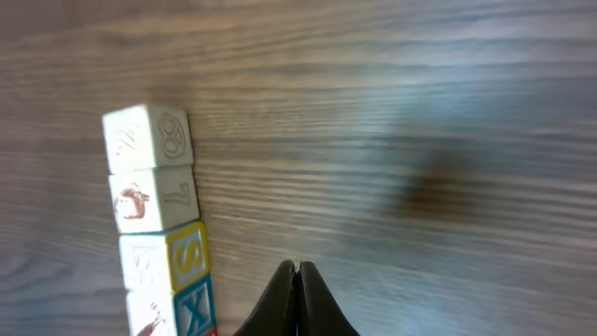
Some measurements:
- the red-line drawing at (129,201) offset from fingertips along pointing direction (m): 0.056
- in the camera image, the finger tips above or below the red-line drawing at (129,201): below
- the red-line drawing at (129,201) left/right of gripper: left
